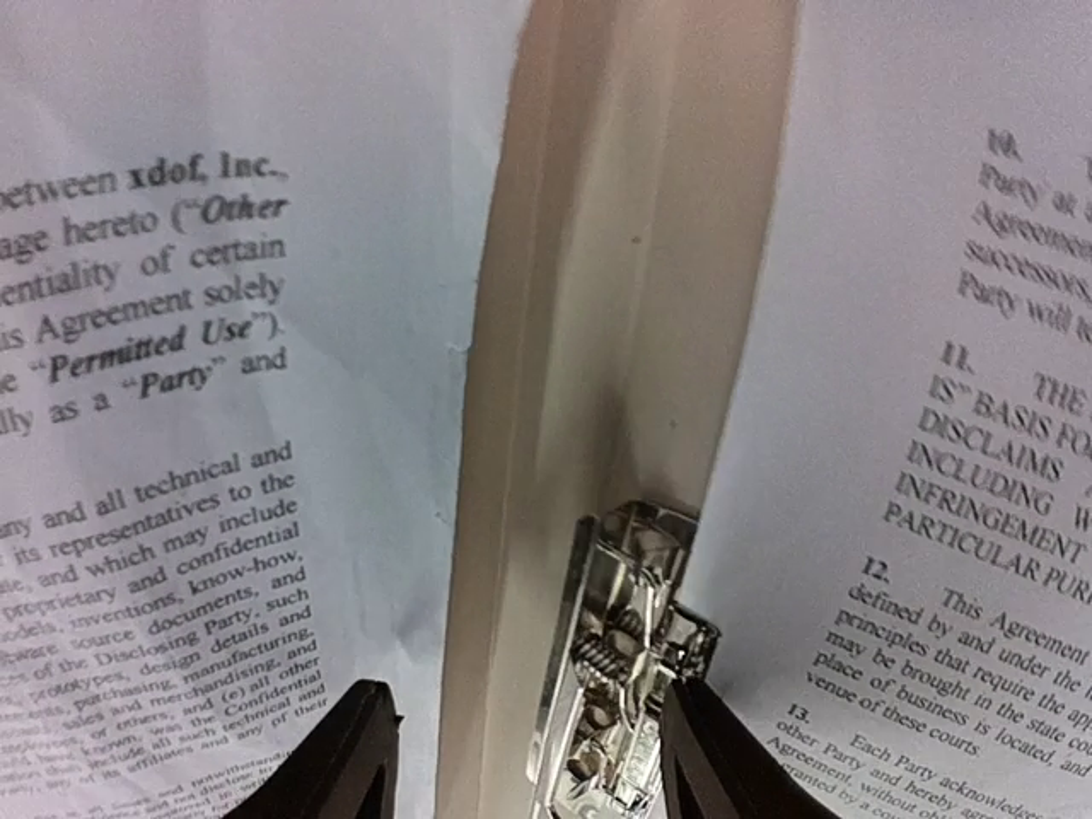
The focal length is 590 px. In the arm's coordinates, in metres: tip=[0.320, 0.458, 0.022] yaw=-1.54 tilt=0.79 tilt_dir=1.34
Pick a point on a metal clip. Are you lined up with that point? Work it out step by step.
Metal clip: at (627, 640)
Spot straight below the gripper: (605, 653)
Offset right in the image: about 0.004 m
Offset up in the image: about 0.005 m
Image right, in the arm's axes = (cos(yaw), sin(yaw)) = (cos(-1.54), sin(-1.54)) = (0.031, -1.000)
Image up, in the arm's axes = (-sin(yaw), cos(yaw)) = (1.000, 0.031)
Move = offset right * image right + offset up * image up = 0.004 * (0.031, -1.000) + 0.005 * (1.000, 0.031) = (0.005, -0.004) m
New position = tip + move = (0.320, 0.458) + (0.005, -0.004) = (0.325, 0.454) m
Distance to move = sqrt(0.005^2 + (-0.004)^2) = 0.006 m
Lined up (within 0.02 m)? 0.006 < 0.02, so yes
